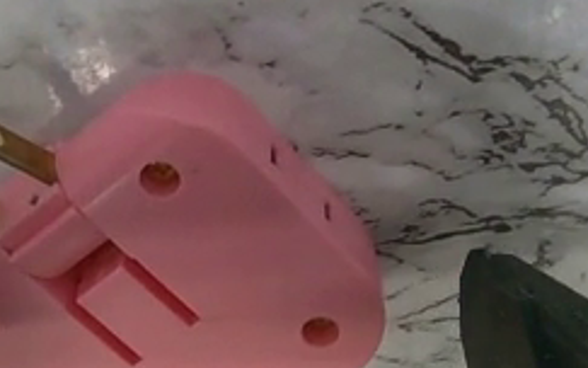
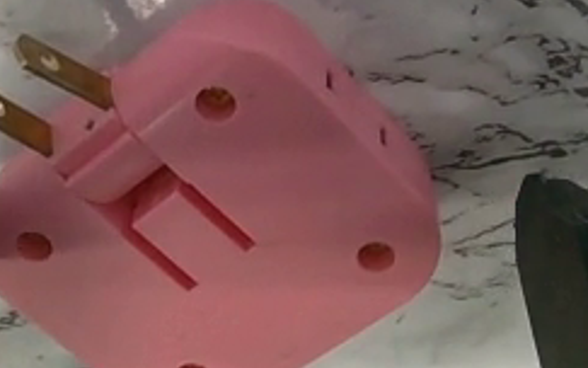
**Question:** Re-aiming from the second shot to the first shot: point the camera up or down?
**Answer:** Up

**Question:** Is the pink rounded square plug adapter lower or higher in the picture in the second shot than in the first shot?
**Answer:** Higher

